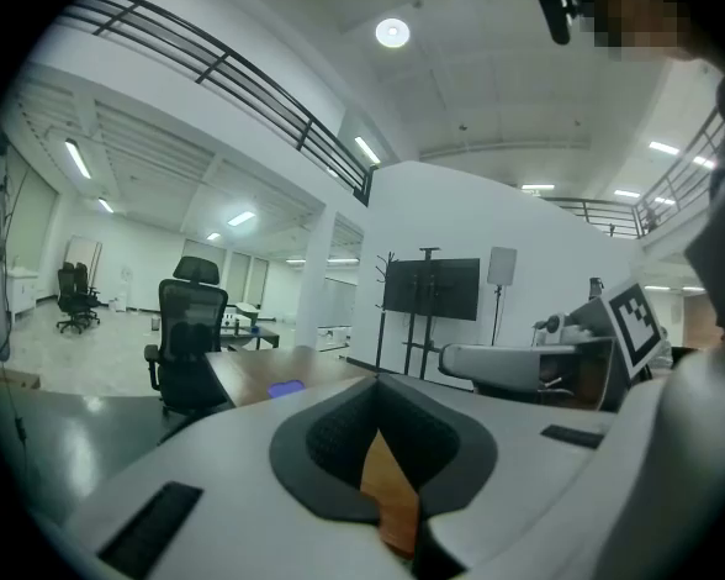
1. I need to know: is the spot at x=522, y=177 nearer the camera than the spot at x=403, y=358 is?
no
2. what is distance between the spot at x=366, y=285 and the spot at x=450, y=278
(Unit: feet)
4.4 ft
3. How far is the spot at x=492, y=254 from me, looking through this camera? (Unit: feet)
5.2 ft
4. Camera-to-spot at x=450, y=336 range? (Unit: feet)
6.8 ft
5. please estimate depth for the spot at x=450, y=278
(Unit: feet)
6.3 ft
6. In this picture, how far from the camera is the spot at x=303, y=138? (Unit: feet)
6.8 ft
